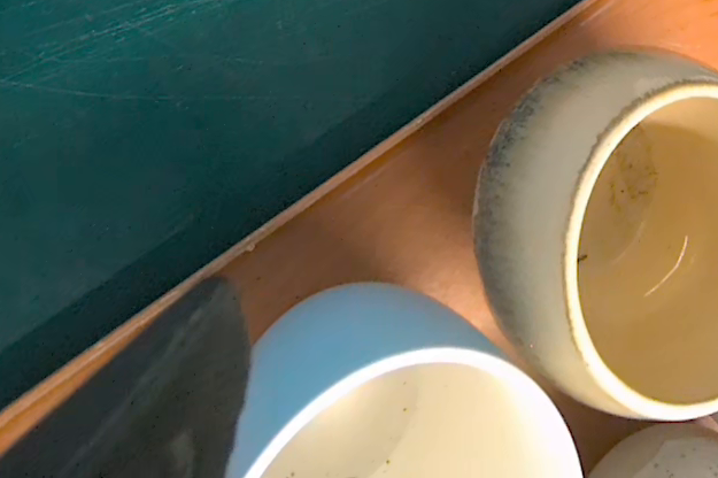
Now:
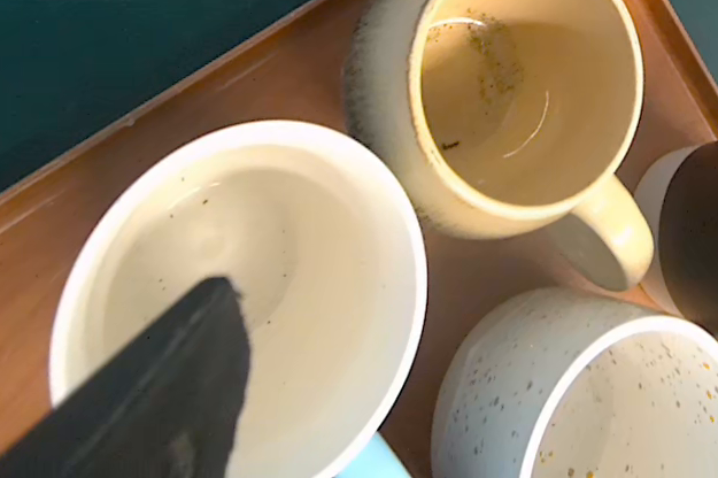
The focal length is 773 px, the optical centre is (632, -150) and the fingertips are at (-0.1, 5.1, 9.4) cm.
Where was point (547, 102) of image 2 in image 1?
[688, 235]
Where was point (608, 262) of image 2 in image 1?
out of view
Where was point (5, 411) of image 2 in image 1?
out of view
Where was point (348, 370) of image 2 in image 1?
out of view
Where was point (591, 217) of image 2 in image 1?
out of view
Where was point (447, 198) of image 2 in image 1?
[600, 394]
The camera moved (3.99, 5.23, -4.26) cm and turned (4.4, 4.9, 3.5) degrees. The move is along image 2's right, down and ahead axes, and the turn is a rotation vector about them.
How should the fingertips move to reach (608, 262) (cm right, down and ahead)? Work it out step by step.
Match in image 1: out of view, so can't triangulate
Depth ≈ 27.6 cm
Right of the camera ≈ -0.8 cm
Down from the camera ≈ 13.6 cm
From the fingertips = (right, down, depth) - fingertips = (-0.8, 13.6, 27.6) - (-0.1, 5.1, 9.4) = (-0.7, 8.5, 18.2) cm
Between the fingers? no
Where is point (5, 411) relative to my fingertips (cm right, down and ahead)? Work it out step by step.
Match in image 1: out of view, so can't triangulate
Depth ≈ 23.1 cm
Right of the camera ≈ -18.9 cm
Down from the camera ≈ 15.6 cm
From the fingertips = (right, down, depth) - fingertips = (-18.9, 15.6, 23.1) - (-0.1, 5.1, 9.4) = (-18.8, 10.5, 13.7) cm
Between the fingers? no
